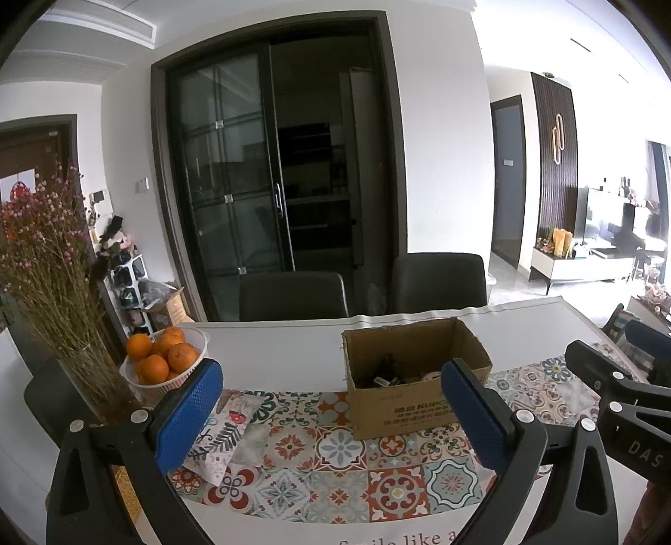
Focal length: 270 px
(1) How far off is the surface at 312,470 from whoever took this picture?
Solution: Approx. 353 millimeters
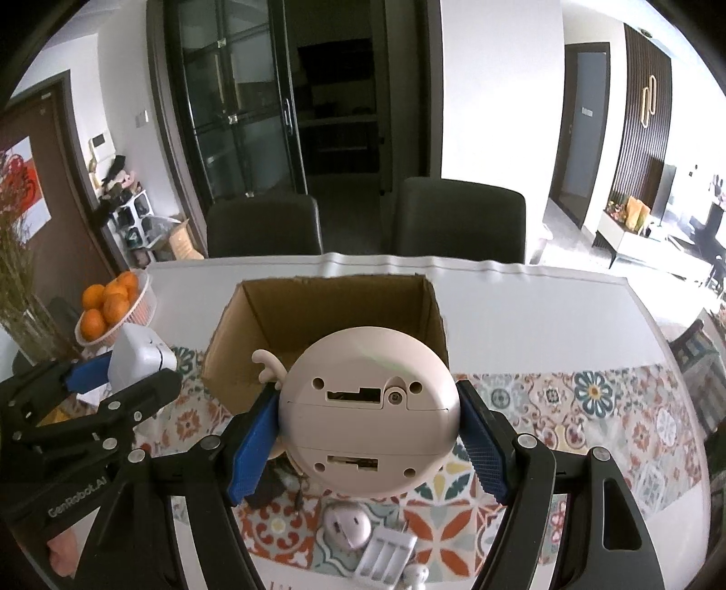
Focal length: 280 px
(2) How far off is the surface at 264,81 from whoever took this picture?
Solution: Approx. 1000 millimeters
